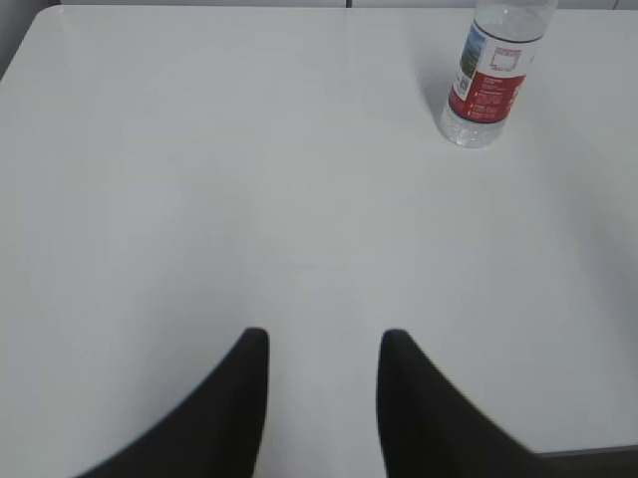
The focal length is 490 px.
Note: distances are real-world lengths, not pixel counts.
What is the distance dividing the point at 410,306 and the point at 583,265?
153 millimetres

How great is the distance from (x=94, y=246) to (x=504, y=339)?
32.6 cm

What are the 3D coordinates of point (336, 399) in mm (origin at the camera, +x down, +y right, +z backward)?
(118, 12, -327)

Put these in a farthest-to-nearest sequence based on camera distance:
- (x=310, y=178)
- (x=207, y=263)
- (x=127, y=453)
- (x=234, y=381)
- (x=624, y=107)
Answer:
(x=624, y=107) → (x=310, y=178) → (x=207, y=263) → (x=234, y=381) → (x=127, y=453)

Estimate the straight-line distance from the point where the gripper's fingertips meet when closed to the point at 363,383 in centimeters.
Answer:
22.9

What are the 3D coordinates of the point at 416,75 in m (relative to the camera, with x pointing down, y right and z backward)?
(-0.171, 0.112, -0.569)

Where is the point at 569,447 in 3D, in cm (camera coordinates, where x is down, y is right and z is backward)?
(14.3, 15.9, -31.4)

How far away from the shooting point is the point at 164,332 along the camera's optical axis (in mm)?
353

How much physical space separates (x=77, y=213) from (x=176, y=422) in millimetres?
389

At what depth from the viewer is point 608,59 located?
1.982ft

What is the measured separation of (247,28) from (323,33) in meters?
0.095

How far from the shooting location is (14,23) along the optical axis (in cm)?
61.2

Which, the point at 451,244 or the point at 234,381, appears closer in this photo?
the point at 234,381

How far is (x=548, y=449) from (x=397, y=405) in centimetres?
27.3

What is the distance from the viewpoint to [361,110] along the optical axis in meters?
0.525

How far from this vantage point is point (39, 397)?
0.321 m

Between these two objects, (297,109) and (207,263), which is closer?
(207,263)

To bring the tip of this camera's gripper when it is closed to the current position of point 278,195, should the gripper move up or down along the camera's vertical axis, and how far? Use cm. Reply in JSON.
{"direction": "up", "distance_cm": 6.0}

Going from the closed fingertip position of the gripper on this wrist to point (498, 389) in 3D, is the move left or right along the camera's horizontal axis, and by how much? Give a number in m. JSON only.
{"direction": "right", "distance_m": 0.120}

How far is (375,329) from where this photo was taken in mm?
361

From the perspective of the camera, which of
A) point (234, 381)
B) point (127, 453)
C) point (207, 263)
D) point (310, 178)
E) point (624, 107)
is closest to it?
point (127, 453)

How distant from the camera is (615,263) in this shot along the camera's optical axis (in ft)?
1.336

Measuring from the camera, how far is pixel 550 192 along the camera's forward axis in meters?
0.456

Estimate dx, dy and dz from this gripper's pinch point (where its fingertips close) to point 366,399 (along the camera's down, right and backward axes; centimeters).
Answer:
(8.3, 2.9, -20.8)

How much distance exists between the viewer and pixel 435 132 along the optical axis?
50.5cm

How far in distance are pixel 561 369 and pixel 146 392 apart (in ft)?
0.935

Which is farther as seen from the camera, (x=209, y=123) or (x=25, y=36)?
(x=25, y=36)
